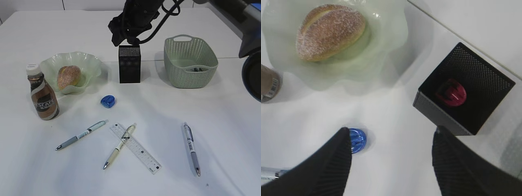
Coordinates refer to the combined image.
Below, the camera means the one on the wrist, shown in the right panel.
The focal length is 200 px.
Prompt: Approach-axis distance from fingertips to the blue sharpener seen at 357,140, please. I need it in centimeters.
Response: The blue sharpener seen at 357,140: 13.6 cm.

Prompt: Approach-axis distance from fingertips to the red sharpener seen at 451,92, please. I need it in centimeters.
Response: The red sharpener seen at 451,92: 16.3 cm.

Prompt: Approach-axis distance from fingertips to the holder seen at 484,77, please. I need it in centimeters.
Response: The holder seen at 484,77: 11.4 cm.

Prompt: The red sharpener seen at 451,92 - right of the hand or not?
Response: yes

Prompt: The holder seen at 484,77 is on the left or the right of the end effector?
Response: Right, no doubt.

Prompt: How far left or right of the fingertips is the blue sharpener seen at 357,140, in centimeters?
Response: 4.5 cm left, roughly.

